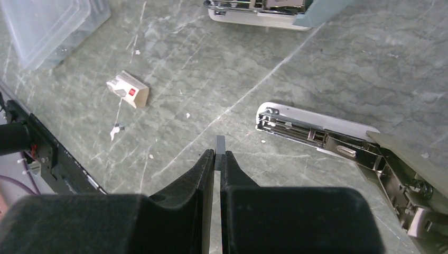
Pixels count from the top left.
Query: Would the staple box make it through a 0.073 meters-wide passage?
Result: Yes.
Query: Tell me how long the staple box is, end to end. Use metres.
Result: 0.052 meters.
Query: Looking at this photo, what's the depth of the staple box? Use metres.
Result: 0.293 meters.
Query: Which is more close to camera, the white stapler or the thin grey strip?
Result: The thin grey strip.
